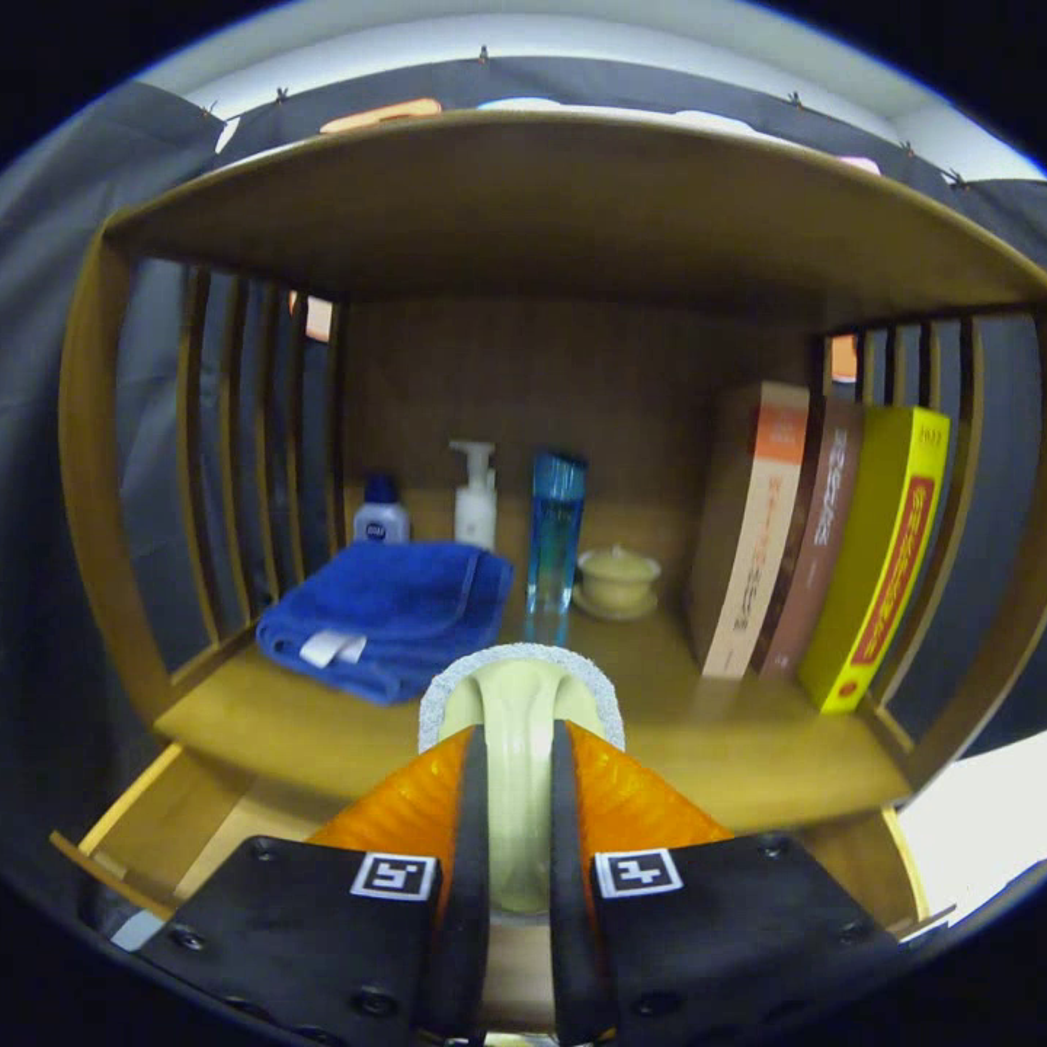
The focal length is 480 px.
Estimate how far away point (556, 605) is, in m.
0.510
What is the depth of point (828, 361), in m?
0.418
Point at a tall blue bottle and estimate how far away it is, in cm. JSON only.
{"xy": [556, 544], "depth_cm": 49.3}
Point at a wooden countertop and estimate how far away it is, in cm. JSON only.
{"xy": [720, 749], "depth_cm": 28.8}
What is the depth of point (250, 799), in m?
0.312
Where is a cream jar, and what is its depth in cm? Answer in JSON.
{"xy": [618, 579], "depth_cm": 45.7}
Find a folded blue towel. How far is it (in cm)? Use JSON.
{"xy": [386, 611], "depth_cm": 35.3}
